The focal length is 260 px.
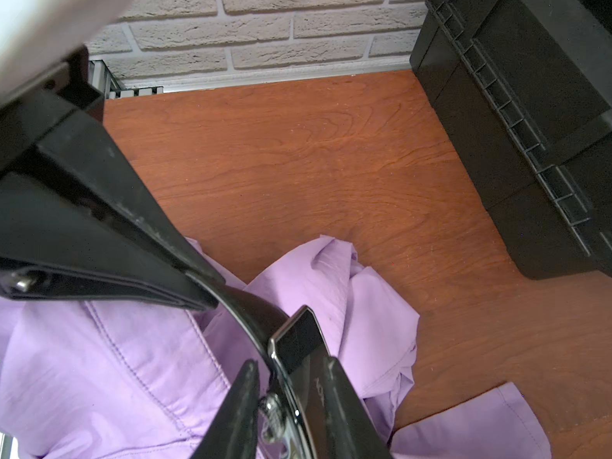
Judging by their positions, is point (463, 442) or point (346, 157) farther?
point (346, 157)

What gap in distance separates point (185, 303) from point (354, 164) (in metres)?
0.33

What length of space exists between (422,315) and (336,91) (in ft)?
1.13

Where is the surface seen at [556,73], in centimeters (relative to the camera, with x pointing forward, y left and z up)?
(24.6, -22.7, 13.2)

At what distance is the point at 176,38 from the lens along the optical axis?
16.25 inches

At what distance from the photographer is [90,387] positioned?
0.11m

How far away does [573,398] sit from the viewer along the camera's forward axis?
0.31 metres

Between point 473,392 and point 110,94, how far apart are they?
0.65m

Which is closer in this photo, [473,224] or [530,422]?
[530,422]

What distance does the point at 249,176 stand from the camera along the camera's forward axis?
14.42 inches

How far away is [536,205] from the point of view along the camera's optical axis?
297 mm

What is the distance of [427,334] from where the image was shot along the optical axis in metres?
0.31

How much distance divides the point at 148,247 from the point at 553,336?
44.2 centimetres

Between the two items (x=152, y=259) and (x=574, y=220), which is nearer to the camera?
(x=152, y=259)

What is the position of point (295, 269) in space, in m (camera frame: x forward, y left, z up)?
(0.267, 0.011, -0.038)

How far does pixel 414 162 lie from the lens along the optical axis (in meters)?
0.40

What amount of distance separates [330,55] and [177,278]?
0.53 metres

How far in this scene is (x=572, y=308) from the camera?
1.132ft

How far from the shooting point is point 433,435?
275 millimetres

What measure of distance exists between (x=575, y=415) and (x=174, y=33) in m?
0.71

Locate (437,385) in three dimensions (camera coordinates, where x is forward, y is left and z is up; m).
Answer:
(0.297, -0.144, -0.160)

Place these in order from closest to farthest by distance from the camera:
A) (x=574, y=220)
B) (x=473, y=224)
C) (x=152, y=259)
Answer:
(x=152, y=259)
(x=574, y=220)
(x=473, y=224)

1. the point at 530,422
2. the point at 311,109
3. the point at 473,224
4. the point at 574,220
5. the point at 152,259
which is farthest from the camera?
the point at 311,109
